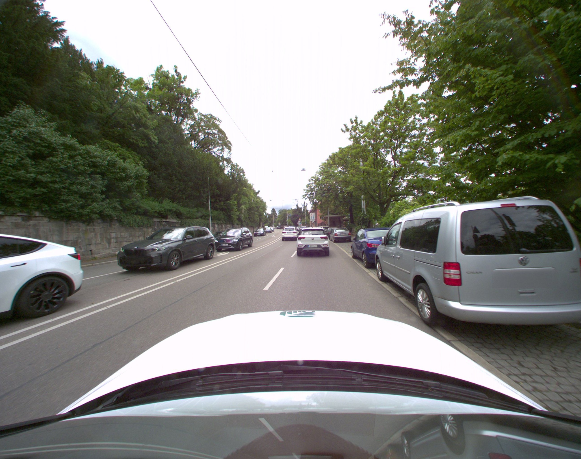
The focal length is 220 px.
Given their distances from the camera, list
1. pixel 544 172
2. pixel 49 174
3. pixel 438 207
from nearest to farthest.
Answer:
1. pixel 438 207
2. pixel 544 172
3. pixel 49 174

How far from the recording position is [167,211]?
17.5 metres

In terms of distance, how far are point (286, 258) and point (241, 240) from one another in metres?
6.66

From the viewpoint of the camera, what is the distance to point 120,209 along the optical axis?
1322cm

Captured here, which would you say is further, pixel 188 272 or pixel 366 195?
pixel 366 195

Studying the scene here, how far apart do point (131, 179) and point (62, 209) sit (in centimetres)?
424

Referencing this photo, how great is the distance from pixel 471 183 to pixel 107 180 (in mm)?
17493

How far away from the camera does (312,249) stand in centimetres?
1084

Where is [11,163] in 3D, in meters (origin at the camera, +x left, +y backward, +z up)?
(10.84, -8.34, 2.46)

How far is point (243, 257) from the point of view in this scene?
454 inches

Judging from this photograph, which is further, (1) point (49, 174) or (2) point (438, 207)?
(1) point (49, 174)

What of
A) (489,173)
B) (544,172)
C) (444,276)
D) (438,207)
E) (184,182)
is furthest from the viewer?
(184,182)

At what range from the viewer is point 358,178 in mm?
16239

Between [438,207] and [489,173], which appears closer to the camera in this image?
[438,207]

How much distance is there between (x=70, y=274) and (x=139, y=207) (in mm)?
12452

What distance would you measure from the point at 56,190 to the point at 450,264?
14.9 m

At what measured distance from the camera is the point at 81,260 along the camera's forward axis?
4.79m

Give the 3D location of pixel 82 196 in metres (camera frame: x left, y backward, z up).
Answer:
(10.91, -11.18, 1.60)

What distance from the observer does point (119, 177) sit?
12927mm

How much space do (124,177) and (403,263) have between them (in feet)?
51.6

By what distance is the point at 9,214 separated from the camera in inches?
339

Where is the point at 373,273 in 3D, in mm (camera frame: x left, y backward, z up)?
(-2513, -6900, -1411)

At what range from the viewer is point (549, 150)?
485 cm
